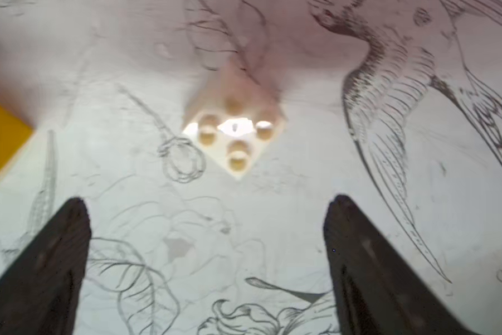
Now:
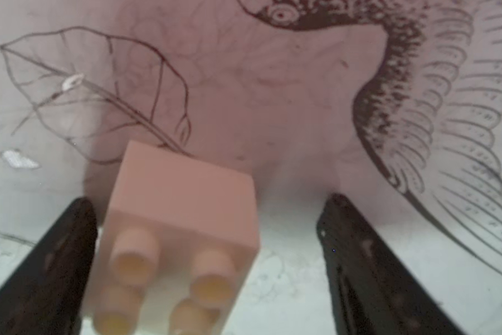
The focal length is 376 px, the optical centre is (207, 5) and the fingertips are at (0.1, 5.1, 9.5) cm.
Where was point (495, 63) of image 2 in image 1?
[413, 80]
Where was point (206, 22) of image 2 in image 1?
[291, 11]
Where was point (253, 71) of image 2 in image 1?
[303, 44]
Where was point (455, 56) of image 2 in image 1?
[396, 70]
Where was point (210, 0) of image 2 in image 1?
[296, 1]
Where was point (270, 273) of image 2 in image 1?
[270, 171]
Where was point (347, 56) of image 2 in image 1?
[349, 52]
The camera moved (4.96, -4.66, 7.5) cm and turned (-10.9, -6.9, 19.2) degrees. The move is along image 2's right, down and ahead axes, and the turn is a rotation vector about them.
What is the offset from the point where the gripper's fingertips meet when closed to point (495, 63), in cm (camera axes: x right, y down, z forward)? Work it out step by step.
In image 1: (413, 80)
Lens distortion: small
With the camera's turn undone = (413, 80) rotated by (10.9, 6.9, -19.2) degrees = (478, -73)
Parallax in y = -73 - 63 = -136 px
Pixels from centre = -73 - 5 = -78 px
Depth = (focal length · move down - pixels from centre · move ahead) / parallax = (376 · (-4.66) - (-78) · 7.5) / (-136) = (-1752.16 - (-585)) / (-136) = -1167.16 / (-136) = 8.6 cm
Right of the camera = (x - centre x) · depth / focal length = (495 - 207) · 8.6 / 376 = 6.6 cm
Down from the camera = (y - centre y) · depth / focal length = (63 - 5) · 8.6 / 376 = 1.3 cm
Offset = (right, down, depth) - fingertips = (6.6, 1.3, 8.6) - (0.1, 5.1, 9.5) = (6.5, -3.8, -0.9) cm
If I closed now, would that point be between the fingertips? no
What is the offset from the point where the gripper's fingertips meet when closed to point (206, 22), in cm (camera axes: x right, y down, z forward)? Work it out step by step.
In image 1: (291, 11)
Lens distortion: small
With the camera's turn undone = (291, 11) rotated by (10.9, 6.9, -19.2) degrees = (327, -99)
Parallax in x = 327 - 206 = 121 px
Pixels from centre = 327 - 207 = 120 px
Depth = (focal length · move right - pixels from centre · move ahead) / parallax = (376 · 4.96 - 120 · 7.5) / 121 = (1864.96 - 900) / 121 = 964.96 / 121 = 8.0 cm
Right of the camera = (x - centre x) · depth / focal length = (206 - 207) · 8.0 / 376 = 0.0 cm
Down from the camera = (y - centre y) · depth / focal length = (22 - 5) · 8.0 / 376 = 0.4 cm
Offset = (right, down, depth) - fingertips = (0.0, 0.4, 8.0) - (0.1, 5.1, 9.5) = (-0.1, -4.7, -1.5) cm
If I closed now, would that point be between the fingertips? no
